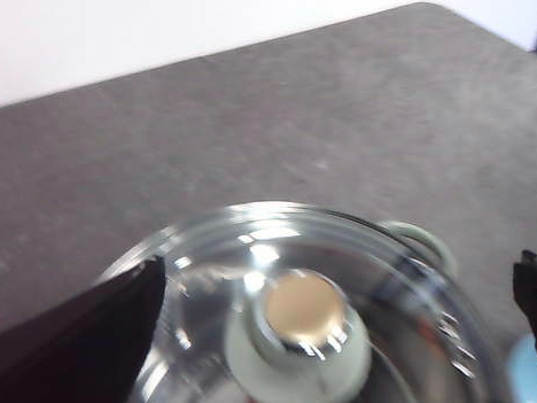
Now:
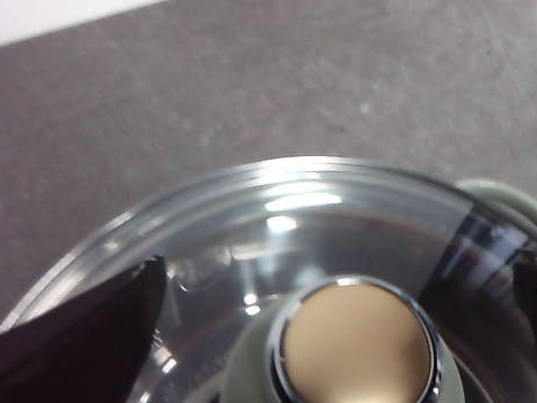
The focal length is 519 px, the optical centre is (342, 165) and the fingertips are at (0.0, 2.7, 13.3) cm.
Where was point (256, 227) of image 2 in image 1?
[239, 253]
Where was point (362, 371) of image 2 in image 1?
[305, 318]
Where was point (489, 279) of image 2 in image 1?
[404, 295]
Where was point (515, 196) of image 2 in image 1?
[424, 235]
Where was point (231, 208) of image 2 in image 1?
[222, 238]
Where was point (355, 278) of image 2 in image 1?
[304, 272]
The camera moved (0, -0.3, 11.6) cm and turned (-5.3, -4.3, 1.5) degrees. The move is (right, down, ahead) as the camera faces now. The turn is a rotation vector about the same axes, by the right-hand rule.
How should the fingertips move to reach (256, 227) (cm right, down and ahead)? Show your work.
In image 1: (239, 253)
Lens distortion: small, but the point shifts too little to triangulate reliably
Estimated depth ≈ 24.4 cm
Right of the camera = (x − centre x) × depth / focal length = (256 − 342) × 24.4 / 519 = -4.0 cm
Down from the camera = (y − centre y) × depth / focal length = (227 − 165) × 24.4 / 519 = 2.9 cm
Offset = (right, down, depth) − fingertips = (-4.0, 2.9, 24.4) − (0.0, 2.7, 13.3) = (-4.0, 0.2, 11.1) cm
If I closed now, would that point be between the fingertips? no
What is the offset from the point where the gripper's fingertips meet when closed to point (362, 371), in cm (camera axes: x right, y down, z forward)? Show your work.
In image 1: (305, 318)
Lens distortion: small
Without the rotation = (305, 318) rotated by (5.3, 4.3, -1.5) degrees = (348, 267)
Disparity in y = 267 − 371 = -104 px
Pixels from centre = 267 − 165 = 102 px
Depth = (focal length × move down − pixels from centre × move ahead) / disparity = (519 × (-0.3) − 102 × 11.6) / (-104) = (-155.7 − 1183.2) / (-104) = -1338.9 / (-104) = 12.9 cm
Right of the camera = (x − centre x) × depth / focal length = (362 − 342) × 12.9 / 519 = 0.5 cm
Down from the camera = (y − centre y) × depth / focal length = (371 − 165) × 12.9 / 519 = 5.1 cm
Offset = (right, down, depth) − fingertips = (0.5, 5.1, 12.9) − (0.0, 2.7, 13.3) = (0.5, 2.4, -0.4) cm
If I closed now, would that point be between the fingertips? no
